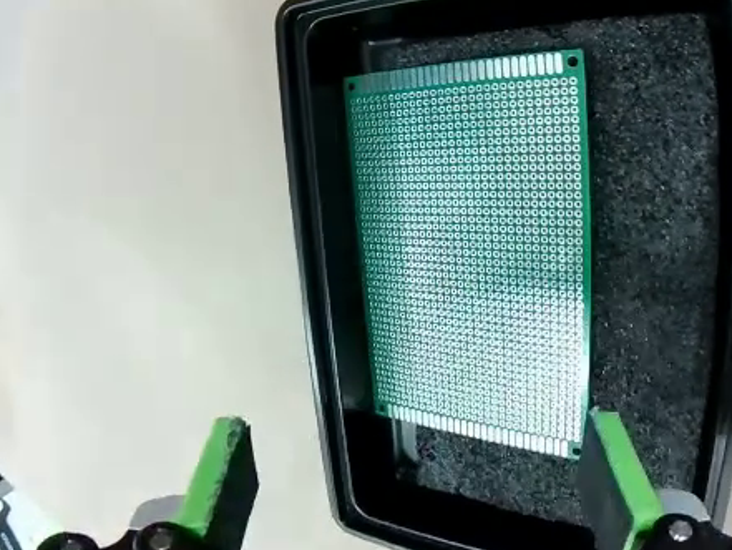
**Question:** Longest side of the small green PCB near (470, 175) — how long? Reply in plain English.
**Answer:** Looks like 11.9 centimeters.

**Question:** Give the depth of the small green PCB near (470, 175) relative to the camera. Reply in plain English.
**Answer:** That's 17.3 centimeters.

